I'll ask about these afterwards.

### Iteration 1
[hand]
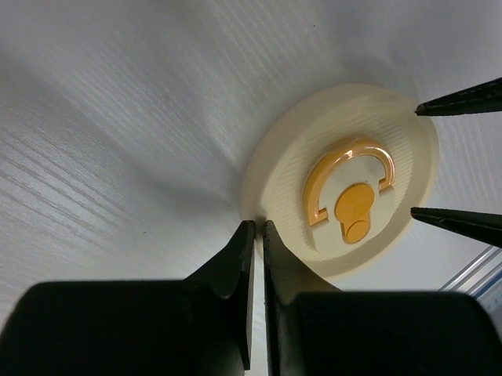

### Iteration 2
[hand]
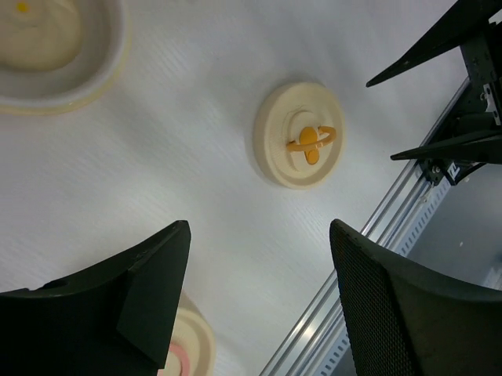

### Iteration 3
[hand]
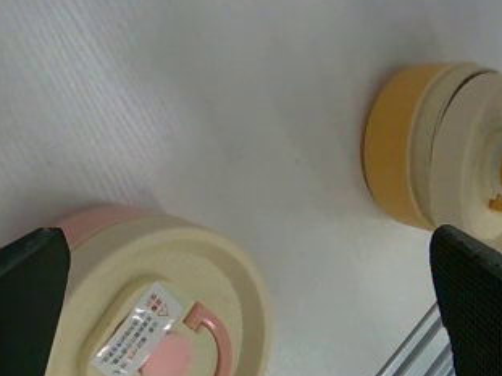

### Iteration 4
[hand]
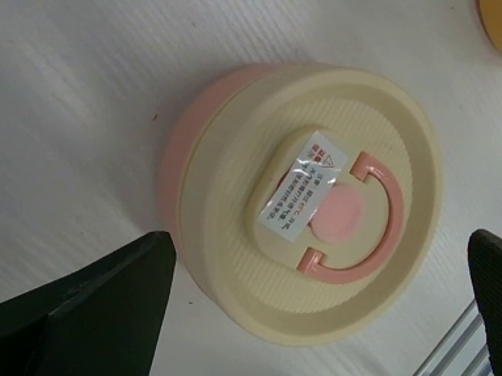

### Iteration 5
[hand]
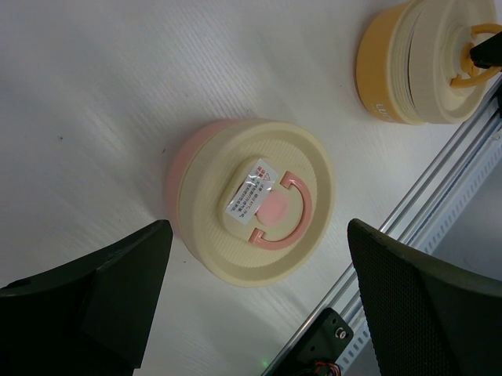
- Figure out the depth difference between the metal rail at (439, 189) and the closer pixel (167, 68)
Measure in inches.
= 8.8
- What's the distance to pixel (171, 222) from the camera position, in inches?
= 9.4
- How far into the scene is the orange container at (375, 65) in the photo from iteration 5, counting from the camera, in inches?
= 10.8
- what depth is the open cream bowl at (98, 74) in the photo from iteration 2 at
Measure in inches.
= 7.4
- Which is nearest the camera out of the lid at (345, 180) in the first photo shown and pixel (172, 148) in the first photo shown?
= pixel (172, 148) in the first photo shown
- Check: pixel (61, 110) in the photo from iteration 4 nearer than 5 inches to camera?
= no
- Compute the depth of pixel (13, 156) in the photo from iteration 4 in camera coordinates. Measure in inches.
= 8.3
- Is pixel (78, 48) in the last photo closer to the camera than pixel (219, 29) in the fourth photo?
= yes
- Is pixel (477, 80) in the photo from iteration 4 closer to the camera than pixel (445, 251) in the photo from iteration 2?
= yes
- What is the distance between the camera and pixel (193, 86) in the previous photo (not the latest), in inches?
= 9.1
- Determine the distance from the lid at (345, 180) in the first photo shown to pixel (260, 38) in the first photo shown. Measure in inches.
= 3.1
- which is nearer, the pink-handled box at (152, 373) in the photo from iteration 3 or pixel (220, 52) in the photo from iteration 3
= pink-handled box at (152, 373) in the photo from iteration 3
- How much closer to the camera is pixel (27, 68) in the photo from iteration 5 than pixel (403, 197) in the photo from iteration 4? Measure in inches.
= 1.9
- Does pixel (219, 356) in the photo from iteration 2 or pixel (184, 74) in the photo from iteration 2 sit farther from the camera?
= pixel (219, 356) in the photo from iteration 2
